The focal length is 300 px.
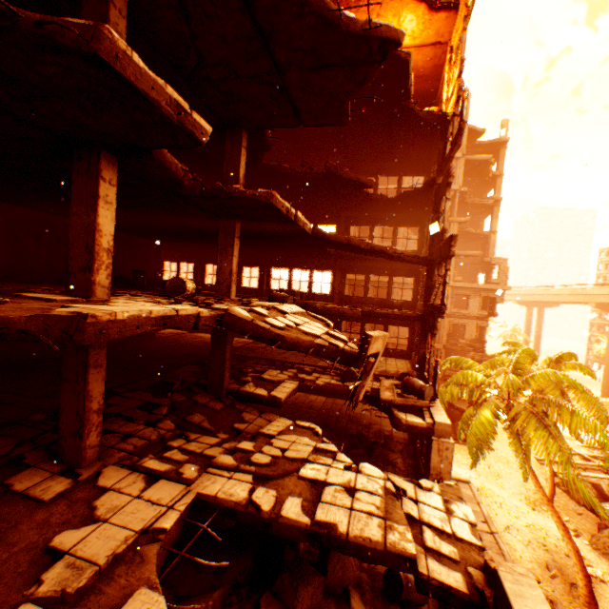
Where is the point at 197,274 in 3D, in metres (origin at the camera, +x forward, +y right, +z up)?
(21.36, -7.51, 2.10)

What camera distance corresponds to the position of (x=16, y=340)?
3045mm

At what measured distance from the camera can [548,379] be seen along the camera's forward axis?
1459 cm

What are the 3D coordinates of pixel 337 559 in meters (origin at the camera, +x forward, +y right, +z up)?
(6.25, 0.67, -5.22)

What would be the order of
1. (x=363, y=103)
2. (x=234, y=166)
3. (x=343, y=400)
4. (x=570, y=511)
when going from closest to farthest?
(x=234, y=166), (x=363, y=103), (x=343, y=400), (x=570, y=511)

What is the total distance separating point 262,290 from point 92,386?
14.8 meters

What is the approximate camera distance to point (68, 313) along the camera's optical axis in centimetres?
325

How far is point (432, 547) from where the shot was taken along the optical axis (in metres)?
4.83

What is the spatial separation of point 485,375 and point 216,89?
18.2 meters

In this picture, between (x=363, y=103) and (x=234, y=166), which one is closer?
(x=234, y=166)

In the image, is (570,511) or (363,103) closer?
(363,103)

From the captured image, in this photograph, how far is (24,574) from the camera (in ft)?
11.9

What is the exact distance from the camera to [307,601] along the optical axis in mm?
5172

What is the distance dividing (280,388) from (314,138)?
1296 centimetres

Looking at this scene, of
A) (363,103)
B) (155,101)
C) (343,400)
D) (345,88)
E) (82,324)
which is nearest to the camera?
(82,324)

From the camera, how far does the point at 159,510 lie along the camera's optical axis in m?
4.67

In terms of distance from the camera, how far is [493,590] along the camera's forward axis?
4.02 meters

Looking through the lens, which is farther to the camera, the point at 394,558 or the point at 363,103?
the point at 363,103

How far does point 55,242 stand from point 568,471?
23.0m

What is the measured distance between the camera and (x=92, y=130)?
4.77 metres

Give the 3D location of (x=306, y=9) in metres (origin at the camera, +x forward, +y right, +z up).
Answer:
(5.66, 0.04, 5.47)

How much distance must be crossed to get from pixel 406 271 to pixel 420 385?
991cm

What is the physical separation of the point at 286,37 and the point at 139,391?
10029 mm
